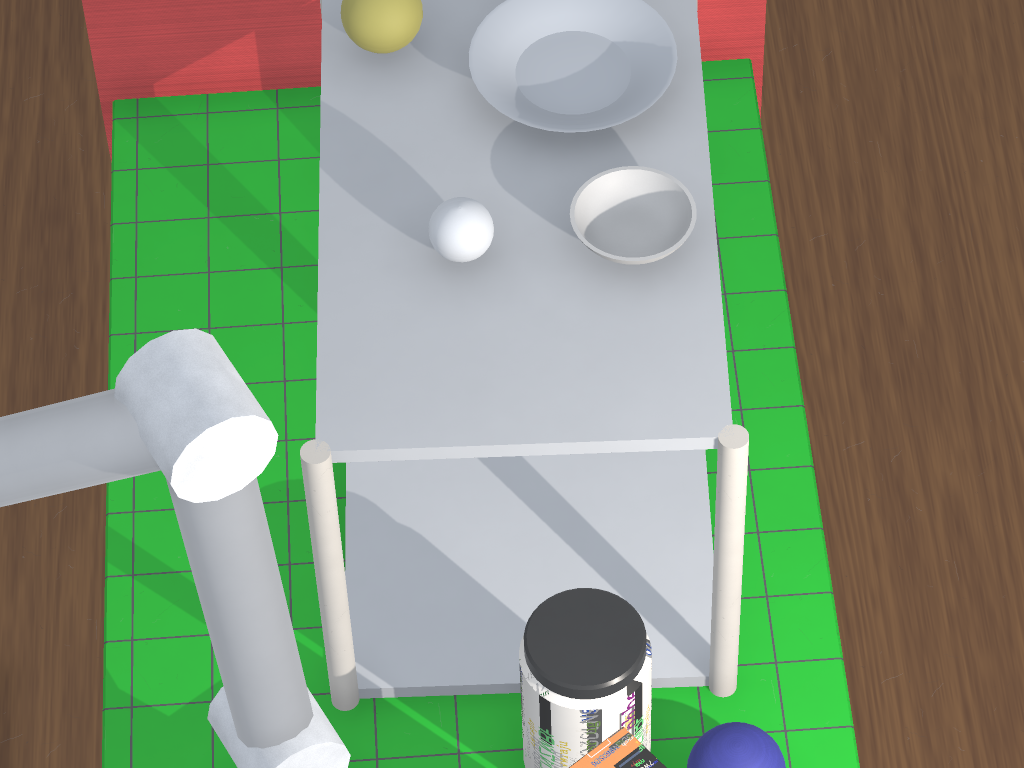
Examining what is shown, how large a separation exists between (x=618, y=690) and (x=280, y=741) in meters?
0.220

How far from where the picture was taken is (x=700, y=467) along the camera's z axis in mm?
2368

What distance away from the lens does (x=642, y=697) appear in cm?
212.8

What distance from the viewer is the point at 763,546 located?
2337 mm

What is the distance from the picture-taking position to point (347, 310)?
211.4 centimetres

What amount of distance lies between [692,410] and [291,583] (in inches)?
15.95

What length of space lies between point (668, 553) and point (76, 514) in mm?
1214

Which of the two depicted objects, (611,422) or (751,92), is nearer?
(611,422)

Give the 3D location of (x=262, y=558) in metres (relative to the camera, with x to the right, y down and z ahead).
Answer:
(-0.148, 0.103, 1.926)

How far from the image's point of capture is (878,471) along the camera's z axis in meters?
3.402

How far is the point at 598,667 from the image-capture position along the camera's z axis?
2.098 m

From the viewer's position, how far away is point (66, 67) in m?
3.799

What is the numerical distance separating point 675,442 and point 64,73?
1899 mm

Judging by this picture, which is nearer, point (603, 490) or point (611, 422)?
point (611, 422)

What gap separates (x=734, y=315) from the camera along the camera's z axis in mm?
2472

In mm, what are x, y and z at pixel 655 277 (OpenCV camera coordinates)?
(94, -70, 2125)

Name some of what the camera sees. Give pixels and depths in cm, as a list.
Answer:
- bowl (633,214): 215.4 cm
- jar (583,676): 209.4 cm

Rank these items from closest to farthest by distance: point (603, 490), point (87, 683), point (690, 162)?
point (690, 162) < point (603, 490) < point (87, 683)
